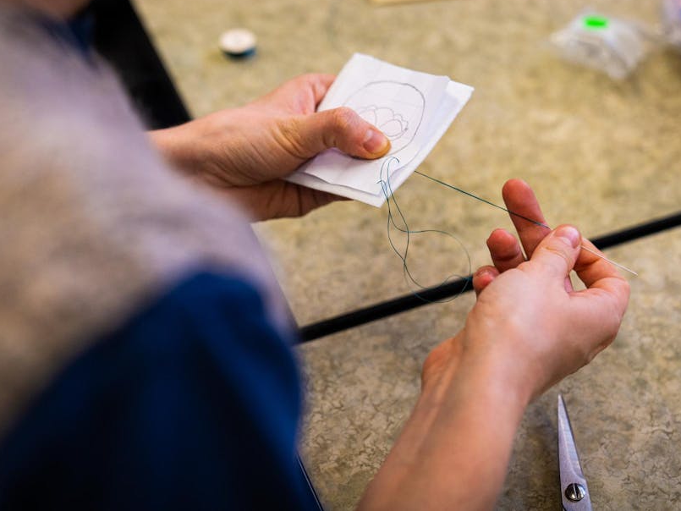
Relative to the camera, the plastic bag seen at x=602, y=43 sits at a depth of 94 centimetres.
